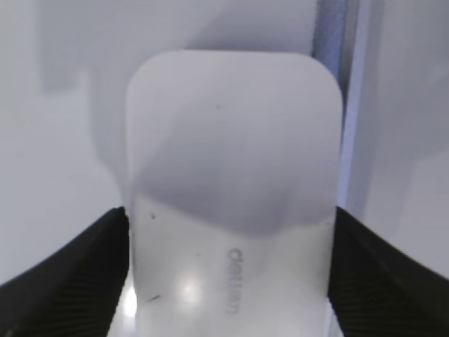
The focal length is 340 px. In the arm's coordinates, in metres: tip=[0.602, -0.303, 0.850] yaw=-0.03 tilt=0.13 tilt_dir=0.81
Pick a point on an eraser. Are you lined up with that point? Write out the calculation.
Eraser: at (231, 161)
Where the gripper would land: (222, 228)
Offset right in the image ≈ 0.001 m
Offset up in the image ≈ 0.029 m
Image right, in the arm's axes = (cos(yaw), sin(yaw)) = (cos(-0.03), sin(-0.03)) = (1.000, -0.030)
Image up, in the arm's axes = (-sin(yaw), cos(yaw)) = (0.030, 1.000)
Move = offset right * image right + offset up * image up = 0.001 * (1.000, -0.030) + 0.029 * (0.030, 1.000) = (0.002, 0.029) m
New position = tip + move = (0.602, -0.303) + (0.002, 0.029) = (0.604, -0.274) m
Length of the move = sqrt(0.002^2 + 0.029^2) = 0.029 m
Lined up (within 0.02 m)? 0.029 >= 0.02, so no
